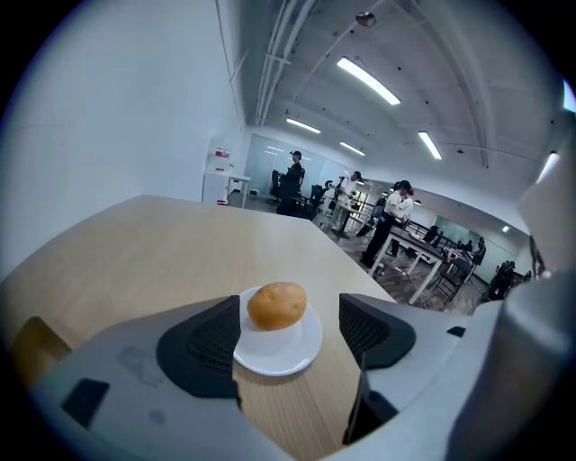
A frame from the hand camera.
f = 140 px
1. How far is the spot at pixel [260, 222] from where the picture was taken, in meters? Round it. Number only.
0.6
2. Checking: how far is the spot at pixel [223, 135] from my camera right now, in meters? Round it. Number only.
1.7
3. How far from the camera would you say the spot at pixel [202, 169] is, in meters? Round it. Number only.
1.3
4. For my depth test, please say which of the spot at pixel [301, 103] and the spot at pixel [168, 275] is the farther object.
spot at pixel [301, 103]
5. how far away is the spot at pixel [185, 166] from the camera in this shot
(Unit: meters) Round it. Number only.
0.9
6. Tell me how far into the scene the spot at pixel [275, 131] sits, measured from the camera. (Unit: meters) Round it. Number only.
4.0
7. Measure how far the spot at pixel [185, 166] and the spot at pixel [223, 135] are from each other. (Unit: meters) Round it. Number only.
1.2
